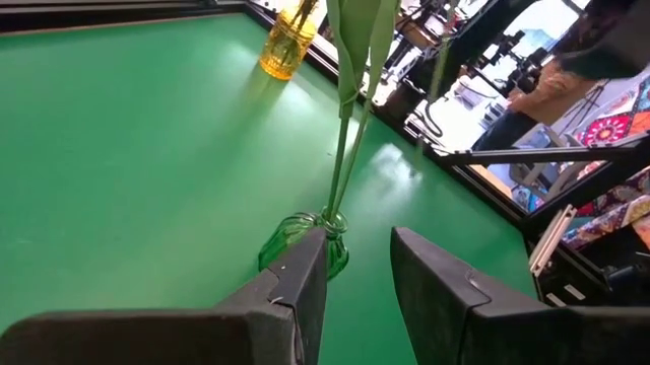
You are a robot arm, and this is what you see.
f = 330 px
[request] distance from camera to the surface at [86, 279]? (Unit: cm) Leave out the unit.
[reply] 21.5
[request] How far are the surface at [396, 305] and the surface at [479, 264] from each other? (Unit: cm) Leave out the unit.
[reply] 22.0
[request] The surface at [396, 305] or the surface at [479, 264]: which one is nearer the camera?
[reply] surface at [396, 305]
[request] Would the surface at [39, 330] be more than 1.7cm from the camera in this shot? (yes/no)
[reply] yes
